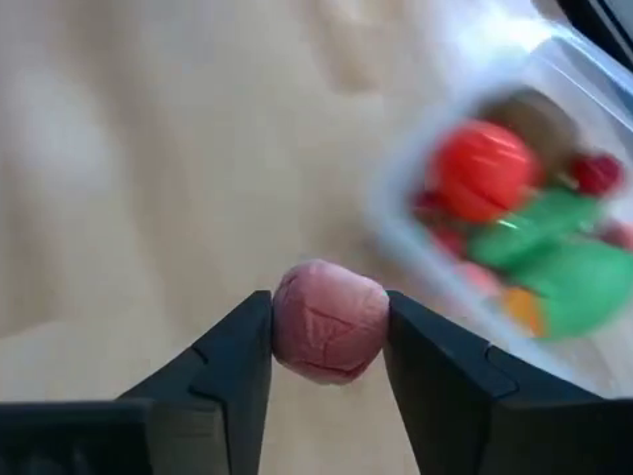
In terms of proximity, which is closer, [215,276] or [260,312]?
[260,312]

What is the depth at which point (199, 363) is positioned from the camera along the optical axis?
2.62 inches

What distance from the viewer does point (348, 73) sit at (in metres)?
0.305

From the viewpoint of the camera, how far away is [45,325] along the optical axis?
0.217 m

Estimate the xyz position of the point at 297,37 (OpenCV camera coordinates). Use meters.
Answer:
(-0.014, -0.143, 0.306)

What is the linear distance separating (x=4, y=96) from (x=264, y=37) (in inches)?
6.69

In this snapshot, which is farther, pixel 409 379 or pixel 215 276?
pixel 215 276

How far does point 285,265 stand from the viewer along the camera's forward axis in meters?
0.254

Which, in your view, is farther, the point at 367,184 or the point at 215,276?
the point at 367,184

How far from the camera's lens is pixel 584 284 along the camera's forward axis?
0.253 meters

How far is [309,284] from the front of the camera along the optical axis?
9.9cm

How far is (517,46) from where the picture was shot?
1.124ft

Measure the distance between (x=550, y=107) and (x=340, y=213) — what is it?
0.142 metres

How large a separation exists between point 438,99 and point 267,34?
13.1 centimetres

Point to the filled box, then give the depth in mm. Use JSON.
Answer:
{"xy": [536, 226], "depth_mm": 254}

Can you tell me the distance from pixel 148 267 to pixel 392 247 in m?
0.145

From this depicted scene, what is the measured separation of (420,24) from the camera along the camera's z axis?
0.332 m

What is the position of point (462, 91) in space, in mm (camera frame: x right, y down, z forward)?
(107, -107, 319)
